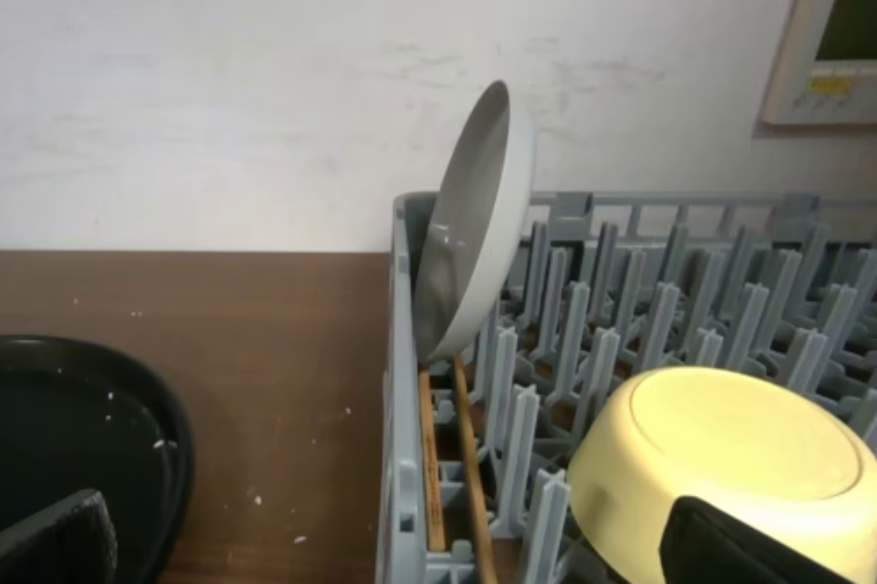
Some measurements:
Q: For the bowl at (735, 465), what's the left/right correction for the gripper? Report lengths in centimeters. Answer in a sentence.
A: It comes to 12.9 cm to the right.
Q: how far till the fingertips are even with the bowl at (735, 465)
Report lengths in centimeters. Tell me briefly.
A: 9.2 cm.
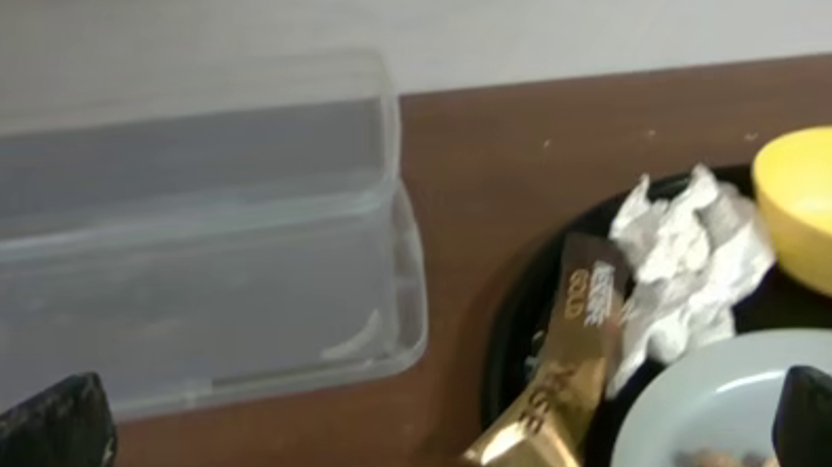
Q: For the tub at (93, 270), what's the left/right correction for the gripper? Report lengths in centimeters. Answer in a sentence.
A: It comes to 14.6 cm to the left.
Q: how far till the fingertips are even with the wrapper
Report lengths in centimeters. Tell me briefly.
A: 14.7 cm.
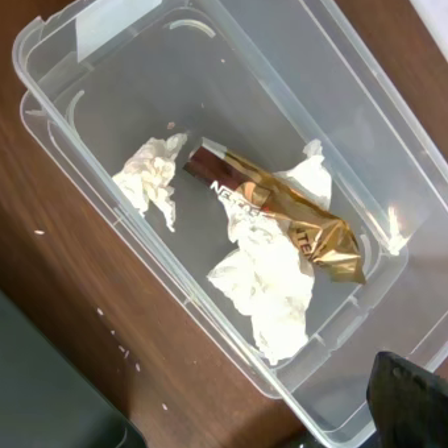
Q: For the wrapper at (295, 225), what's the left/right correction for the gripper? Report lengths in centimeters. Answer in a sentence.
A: It comes to 10.1 cm to the right.
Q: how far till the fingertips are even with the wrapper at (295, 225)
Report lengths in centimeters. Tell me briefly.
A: 22.6 cm.
